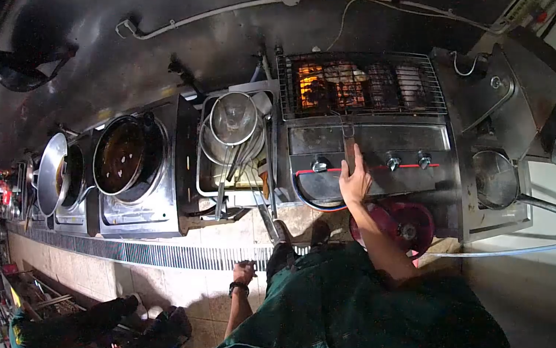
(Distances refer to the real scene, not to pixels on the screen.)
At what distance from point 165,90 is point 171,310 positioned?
149.4cm

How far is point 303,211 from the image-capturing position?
4.646 feet

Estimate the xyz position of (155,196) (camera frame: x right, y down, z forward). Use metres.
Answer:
(-0.499, 0.082, 0.825)

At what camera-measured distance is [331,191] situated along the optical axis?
0.786m

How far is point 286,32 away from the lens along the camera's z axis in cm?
96.2

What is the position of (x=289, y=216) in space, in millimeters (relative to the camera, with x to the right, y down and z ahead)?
(70, 270, 1442)

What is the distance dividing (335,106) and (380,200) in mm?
409

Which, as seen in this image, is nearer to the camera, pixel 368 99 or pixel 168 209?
pixel 368 99

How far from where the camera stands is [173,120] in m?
0.854

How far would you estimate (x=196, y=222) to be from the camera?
910mm

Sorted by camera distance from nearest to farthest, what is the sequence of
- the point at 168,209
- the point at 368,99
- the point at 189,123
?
the point at 368,99 → the point at 168,209 → the point at 189,123

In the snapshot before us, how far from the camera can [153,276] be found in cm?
147.0

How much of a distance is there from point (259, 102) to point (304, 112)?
11.00 inches

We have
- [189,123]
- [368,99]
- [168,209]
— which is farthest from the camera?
[189,123]

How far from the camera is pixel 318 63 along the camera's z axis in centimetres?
67.4

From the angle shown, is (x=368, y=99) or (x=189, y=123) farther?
(x=189, y=123)

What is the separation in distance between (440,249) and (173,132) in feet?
5.715

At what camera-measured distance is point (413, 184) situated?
73.4 cm

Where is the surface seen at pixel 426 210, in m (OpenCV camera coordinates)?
(0.576, 0.134, 0.739)

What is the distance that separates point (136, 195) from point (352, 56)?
0.981 m

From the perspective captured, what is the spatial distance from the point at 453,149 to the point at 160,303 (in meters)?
2.058

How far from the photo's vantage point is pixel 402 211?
2.599 feet
